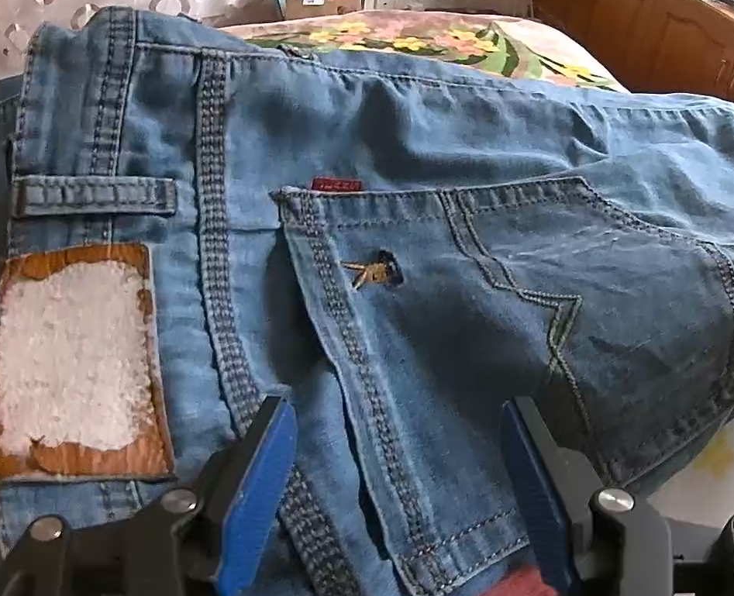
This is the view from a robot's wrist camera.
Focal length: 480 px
**how far is it the point at 528,146 to the point at 431,29
Measure in mm.**
1080

**how far is it the point at 587,145 to the point at 373,370
Measure in mm.**
181

**how far is it the point at 640,456 to the point at 478,256
Measure in mm.**
90

**Is the separation between the point at 528,146 and the camera under 500 mm?**
Yes.

**What's the depth of the point at 373,370 in this frame in mm?**
138

**distance from camera to the point at 431,29 in mm?**
1091

**Estimate depth: the point at 640,456. Measure in mm.**
128

**What depth would a depth sensor at the camera report for the point at 478,256 in mm?**
166

